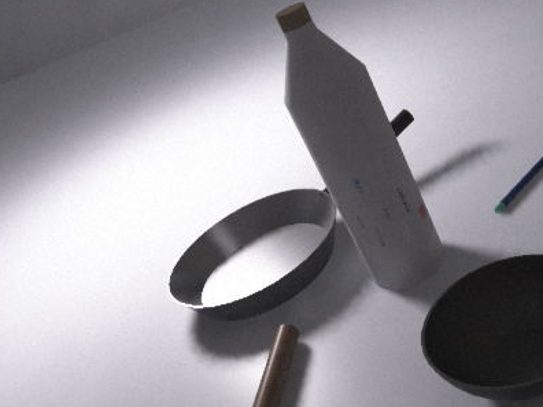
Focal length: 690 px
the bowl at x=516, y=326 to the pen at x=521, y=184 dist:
23.9 cm
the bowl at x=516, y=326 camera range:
60.3 cm
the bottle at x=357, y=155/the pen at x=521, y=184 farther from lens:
the pen
